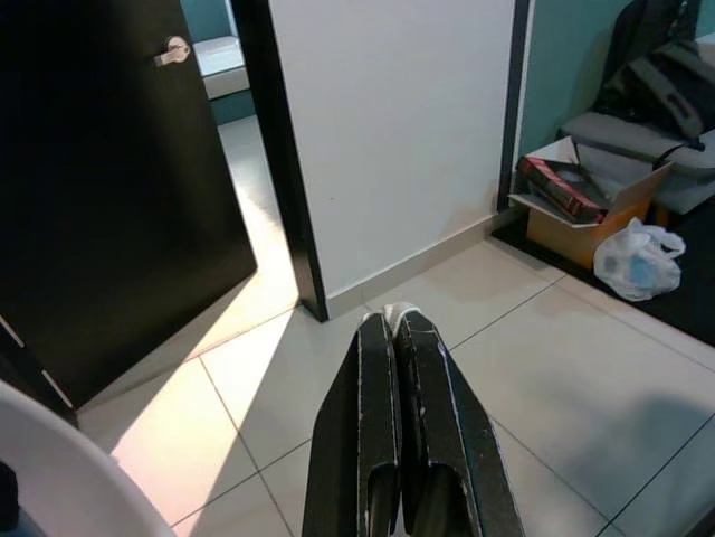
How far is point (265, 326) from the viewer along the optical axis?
4.381 ft

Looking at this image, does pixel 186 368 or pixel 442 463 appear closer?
pixel 442 463

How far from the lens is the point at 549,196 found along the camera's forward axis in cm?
133.0

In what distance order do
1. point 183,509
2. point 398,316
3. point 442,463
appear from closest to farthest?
point 442,463 → point 398,316 → point 183,509

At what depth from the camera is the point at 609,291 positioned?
1.358m

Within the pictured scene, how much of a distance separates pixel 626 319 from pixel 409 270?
0.631m

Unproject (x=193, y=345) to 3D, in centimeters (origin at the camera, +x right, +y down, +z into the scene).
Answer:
(-48.5, 22.7, 130.7)

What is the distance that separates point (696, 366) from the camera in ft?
3.680

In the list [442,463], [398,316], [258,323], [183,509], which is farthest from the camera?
[258,323]

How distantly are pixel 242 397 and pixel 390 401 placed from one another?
1.149 metres

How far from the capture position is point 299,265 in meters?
1.273

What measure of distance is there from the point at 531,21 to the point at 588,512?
4.090 feet

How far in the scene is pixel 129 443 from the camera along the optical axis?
1058mm

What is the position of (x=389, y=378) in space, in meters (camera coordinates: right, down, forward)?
(0.005, 0.019, 0.078)

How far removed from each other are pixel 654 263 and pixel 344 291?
0.895 m

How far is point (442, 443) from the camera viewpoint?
6.8 centimetres

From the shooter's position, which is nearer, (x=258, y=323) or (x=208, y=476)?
(x=208, y=476)

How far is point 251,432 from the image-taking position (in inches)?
41.66

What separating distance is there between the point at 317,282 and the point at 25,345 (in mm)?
699

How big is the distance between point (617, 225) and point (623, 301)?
0.744 feet

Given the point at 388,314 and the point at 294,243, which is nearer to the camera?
the point at 388,314

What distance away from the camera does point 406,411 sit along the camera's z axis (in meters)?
0.074

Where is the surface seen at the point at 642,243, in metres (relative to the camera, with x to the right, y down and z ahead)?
(0.819, -0.068, 1.309)
